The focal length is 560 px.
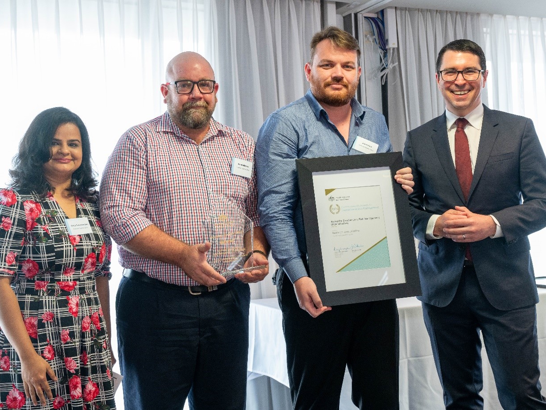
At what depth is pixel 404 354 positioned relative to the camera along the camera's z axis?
305 cm

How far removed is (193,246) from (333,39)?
94 cm

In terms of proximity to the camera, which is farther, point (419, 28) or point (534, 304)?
point (419, 28)

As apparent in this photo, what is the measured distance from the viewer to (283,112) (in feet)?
7.01

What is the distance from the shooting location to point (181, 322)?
2057 millimetres

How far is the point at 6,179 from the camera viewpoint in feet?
11.2

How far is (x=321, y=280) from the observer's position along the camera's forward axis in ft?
6.31

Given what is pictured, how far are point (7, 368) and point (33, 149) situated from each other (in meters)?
0.80

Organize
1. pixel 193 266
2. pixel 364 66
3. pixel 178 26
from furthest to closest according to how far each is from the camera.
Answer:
pixel 364 66 → pixel 178 26 → pixel 193 266

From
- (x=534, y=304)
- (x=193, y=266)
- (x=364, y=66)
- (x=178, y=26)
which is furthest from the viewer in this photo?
(x=364, y=66)

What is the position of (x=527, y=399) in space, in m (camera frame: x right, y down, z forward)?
(0.99, 0.75, 2.17)

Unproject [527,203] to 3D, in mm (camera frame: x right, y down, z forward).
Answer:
(1010, -7, 2223)

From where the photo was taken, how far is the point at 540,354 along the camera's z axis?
10.7 feet

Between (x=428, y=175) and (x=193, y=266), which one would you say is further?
(x=428, y=175)

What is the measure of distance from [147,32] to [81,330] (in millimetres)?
2400

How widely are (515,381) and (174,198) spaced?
1.50 m

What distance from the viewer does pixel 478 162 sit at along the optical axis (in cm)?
225

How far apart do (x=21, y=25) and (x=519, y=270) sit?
317 cm

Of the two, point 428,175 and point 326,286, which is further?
point 428,175

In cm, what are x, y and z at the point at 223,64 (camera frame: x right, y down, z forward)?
(-36, -101, 399)

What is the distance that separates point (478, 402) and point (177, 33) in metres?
2.99

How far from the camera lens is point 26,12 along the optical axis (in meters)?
3.49

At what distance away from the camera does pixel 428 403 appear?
3.06 metres
